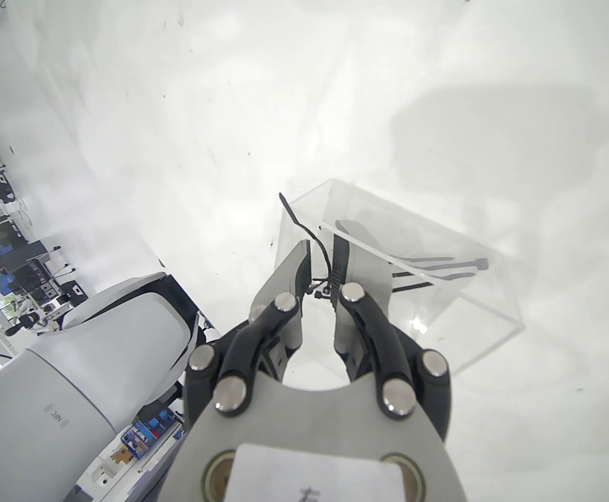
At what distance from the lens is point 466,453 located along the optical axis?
0.566 ft

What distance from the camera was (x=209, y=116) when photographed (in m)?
0.136

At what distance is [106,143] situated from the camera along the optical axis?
0.683 feet

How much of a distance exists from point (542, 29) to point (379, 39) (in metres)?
0.050

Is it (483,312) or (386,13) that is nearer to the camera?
(386,13)

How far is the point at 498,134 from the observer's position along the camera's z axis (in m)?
0.079

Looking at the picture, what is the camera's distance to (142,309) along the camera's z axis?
42.0cm

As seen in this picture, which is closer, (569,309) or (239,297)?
(569,309)

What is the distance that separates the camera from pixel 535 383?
116 mm

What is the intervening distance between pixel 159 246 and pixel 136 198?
58 millimetres

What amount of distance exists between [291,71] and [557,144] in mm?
107

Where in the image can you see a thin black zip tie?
(289, 208)

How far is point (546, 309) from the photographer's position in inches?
3.84

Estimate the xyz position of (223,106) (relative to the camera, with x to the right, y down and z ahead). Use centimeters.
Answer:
(-5.2, -7.6, 12.7)

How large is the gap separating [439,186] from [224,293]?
215 millimetres

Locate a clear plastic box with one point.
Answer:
[481,308]

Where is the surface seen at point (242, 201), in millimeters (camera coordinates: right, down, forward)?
(-49, -26, 156)

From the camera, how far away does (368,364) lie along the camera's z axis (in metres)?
0.071

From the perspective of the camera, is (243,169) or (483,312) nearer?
(483,312)
